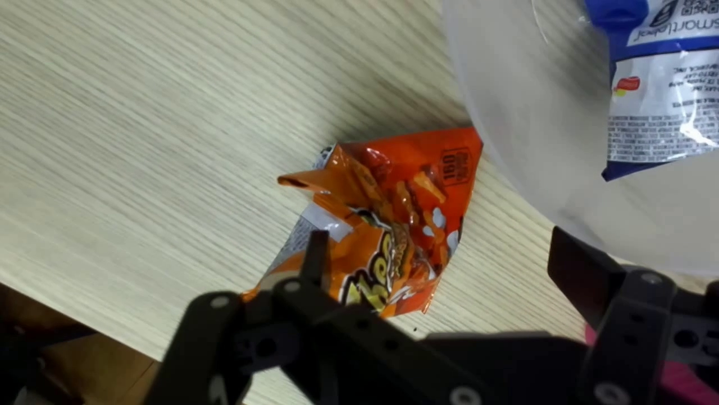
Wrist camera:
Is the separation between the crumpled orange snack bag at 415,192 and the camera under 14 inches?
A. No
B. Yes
B.
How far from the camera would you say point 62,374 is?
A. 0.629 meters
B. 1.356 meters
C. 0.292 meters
B.
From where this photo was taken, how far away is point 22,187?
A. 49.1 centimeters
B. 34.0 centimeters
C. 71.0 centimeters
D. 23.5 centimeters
D.
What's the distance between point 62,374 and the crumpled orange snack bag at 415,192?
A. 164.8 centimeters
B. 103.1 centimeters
A.
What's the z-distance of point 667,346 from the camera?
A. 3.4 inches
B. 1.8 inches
A.
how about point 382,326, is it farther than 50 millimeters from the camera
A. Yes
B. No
A.
